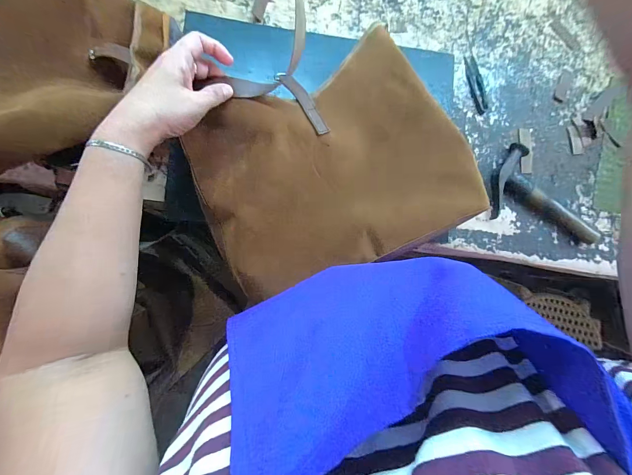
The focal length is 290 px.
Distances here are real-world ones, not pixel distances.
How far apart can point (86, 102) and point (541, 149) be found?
0.669 meters

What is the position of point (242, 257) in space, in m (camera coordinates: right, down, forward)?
(-0.088, 0.023, 0.353)

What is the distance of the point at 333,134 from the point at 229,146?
12.9cm

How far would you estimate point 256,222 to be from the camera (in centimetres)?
35.2

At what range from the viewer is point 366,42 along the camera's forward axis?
38.8 cm

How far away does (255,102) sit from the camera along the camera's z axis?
0.340 metres

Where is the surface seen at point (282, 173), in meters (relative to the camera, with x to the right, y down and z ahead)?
(-0.041, -0.077, 0.354)

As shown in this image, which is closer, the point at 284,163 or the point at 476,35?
the point at 284,163

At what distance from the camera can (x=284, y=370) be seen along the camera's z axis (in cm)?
19.1

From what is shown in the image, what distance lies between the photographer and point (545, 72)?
1.693 ft

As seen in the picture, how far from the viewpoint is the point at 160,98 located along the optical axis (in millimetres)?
268

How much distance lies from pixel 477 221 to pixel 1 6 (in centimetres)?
69.6

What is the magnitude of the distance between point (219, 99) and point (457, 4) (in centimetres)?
47.6

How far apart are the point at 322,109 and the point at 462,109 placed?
10.46 inches

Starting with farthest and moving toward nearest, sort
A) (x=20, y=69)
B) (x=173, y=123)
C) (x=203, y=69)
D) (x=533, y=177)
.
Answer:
(x=533, y=177) > (x=20, y=69) > (x=203, y=69) > (x=173, y=123)

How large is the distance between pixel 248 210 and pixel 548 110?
0.545 metres

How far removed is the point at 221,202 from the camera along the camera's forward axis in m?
0.353

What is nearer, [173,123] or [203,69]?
[173,123]

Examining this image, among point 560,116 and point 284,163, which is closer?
point 284,163

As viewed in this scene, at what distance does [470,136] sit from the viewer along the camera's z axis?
0.490m

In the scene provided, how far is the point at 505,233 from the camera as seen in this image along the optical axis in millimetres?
485

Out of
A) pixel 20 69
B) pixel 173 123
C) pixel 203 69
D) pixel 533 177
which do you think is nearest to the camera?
pixel 173 123

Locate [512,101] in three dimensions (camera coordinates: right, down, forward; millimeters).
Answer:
(334, -231, 501)
